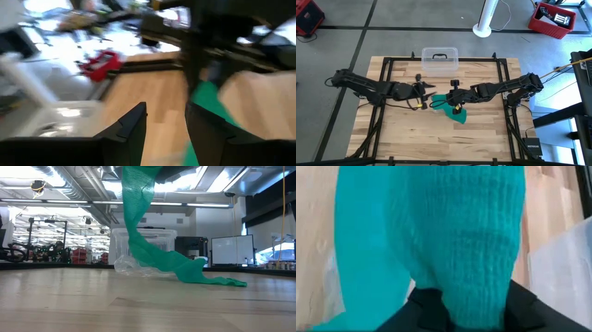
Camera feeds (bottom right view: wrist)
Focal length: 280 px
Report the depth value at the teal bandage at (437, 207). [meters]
0.079
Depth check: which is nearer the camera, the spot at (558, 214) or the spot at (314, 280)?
spot at (314, 280)
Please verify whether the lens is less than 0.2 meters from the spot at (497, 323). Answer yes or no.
yes
